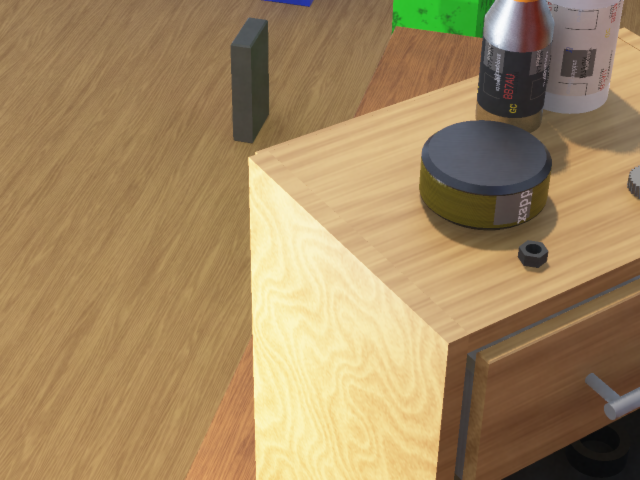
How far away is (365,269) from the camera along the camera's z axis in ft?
2.77

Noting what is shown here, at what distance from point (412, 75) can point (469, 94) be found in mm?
1098

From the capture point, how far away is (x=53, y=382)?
268.3 cm

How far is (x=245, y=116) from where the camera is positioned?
332.0cm

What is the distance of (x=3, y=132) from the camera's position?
3.39 meters

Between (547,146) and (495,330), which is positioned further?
(547,146)

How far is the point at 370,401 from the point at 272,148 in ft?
0.62

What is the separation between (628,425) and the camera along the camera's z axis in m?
1.10

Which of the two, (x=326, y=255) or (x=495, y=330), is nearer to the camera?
(x=495, y=330)

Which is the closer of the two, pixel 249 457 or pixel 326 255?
pixel 326 255

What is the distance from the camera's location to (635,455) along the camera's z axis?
1.08 m

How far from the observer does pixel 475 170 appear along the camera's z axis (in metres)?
0.87

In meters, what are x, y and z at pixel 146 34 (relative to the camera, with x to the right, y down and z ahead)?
(-0.487, -0.576, 3.800)

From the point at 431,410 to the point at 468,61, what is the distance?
1.36 m

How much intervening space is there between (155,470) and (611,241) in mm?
1759

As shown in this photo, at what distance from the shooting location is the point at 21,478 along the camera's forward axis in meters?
2.48

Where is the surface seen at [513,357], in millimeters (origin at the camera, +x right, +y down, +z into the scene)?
(116, 70, 811)
